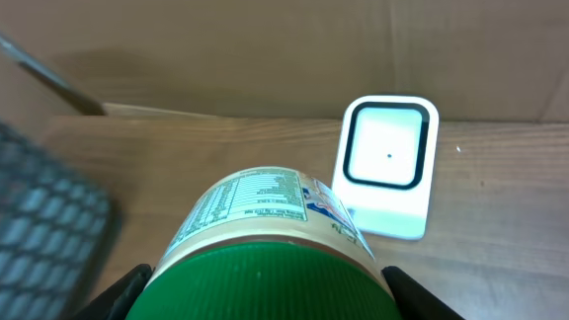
Question: please estimate depth for the spot at pixel column 145, row 29
Answer: 39.9 centimetres

Question: distance camera the spot at pixel column 47, row 159
Answer: 37.6 centimetres

Question: Figure out the depth difference between the spot at pixel column 182, row 182 and the closer spot at pixel column 447, row 265
Answer: 16.3 centimetres

Question: Please report the distance between the lens and the spot at pixel column 149, row 23.
Answer: 38.7 centimetres

Question: Estimate the distance between the camera and the spot at pixel column 54, row 117.
Answer: 68.5 centimetres

Question: What's the z-distance of the spot at pixel column 444, row 10 from the camera?
Answer: 26.0 centimetres

Question: What's the length of the vector from the spot at pixel column 47, row 159 to the spot at pixel column 54, row 117?
Answer: 39.0 centimetres

Question: I want to know how far the spot at pixel column 444, row 10 is from the spot at pixel column 182, row 182.
Answer: 38.0 centimetres

